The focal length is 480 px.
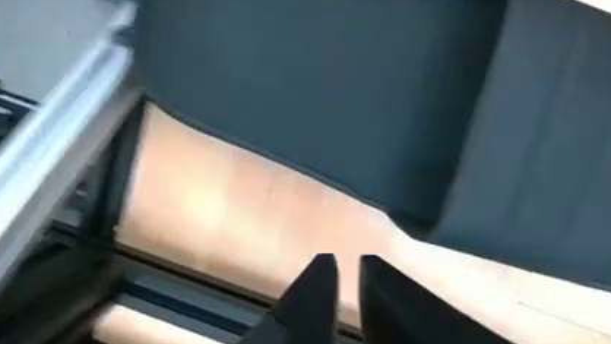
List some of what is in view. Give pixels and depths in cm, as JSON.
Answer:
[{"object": "metal frame rail", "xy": [22, 189], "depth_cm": 15.8}]

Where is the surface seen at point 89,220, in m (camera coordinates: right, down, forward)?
(-0.099, 0.022, 0.213)

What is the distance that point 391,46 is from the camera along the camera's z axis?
0.173 meters

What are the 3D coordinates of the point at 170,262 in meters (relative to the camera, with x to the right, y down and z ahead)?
(-0.066, 0.044, 0.227)

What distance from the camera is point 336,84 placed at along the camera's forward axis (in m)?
0.178

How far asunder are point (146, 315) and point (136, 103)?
3.96 inches

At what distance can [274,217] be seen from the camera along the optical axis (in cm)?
21.7

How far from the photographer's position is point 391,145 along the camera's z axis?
180 millimetres

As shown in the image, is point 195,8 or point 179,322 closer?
point 195,8

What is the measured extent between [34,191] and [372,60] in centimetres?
12.8

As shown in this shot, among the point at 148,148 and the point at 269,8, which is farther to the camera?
the point at 148,148

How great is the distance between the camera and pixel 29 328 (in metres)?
0.162

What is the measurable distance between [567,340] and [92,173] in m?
0.228

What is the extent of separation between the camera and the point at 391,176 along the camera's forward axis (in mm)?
182

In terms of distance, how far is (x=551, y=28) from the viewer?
144mm

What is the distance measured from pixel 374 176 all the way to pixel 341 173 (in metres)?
0.013

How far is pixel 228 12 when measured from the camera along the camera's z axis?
178mm
